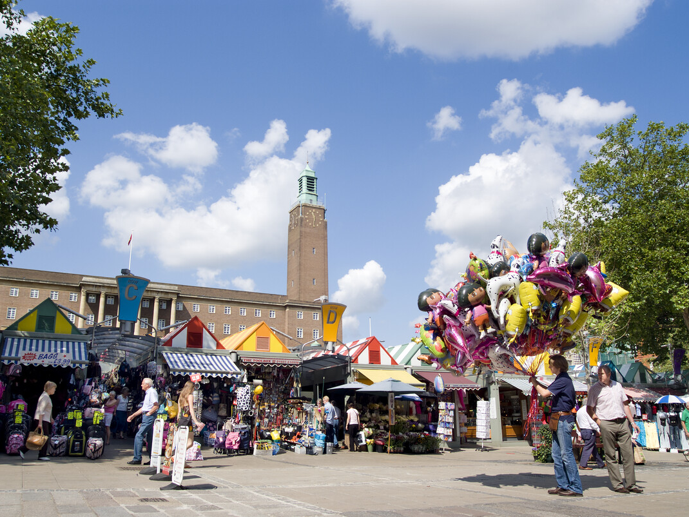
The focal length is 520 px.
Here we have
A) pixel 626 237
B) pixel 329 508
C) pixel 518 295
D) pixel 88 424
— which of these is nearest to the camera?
pixel 329 508

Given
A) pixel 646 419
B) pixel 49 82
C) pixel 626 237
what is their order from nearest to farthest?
pixel 49 82
pixel 646 419
pixel 626 237

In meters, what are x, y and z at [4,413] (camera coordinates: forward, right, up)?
(12.40, -8.16, -3.73)

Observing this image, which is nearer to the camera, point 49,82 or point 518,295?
point 518,295

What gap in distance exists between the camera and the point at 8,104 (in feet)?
41.5

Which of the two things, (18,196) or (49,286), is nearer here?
(18,196)

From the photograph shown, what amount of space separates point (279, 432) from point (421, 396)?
6754 mm

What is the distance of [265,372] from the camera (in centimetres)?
1882

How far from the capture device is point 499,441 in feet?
73.7

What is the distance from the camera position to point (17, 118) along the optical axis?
1299 centimetres

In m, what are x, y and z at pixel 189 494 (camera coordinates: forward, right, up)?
(6.98, -2.09, -3.18)

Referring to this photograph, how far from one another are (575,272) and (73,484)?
26.1 ft

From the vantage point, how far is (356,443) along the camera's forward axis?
1724cm

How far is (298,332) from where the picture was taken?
249ft

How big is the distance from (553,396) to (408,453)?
1085 centimetres

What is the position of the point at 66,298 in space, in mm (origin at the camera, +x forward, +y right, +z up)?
(63258, -33999, -4859)

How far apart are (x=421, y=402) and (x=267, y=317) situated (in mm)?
56045

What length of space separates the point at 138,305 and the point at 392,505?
11434mm

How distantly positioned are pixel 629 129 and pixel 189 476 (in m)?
26.6

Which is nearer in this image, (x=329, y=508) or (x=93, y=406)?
(x=329, y=508)

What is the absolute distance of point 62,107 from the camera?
16257mm

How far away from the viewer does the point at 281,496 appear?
23.2ft

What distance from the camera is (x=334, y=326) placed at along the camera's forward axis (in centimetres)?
1948
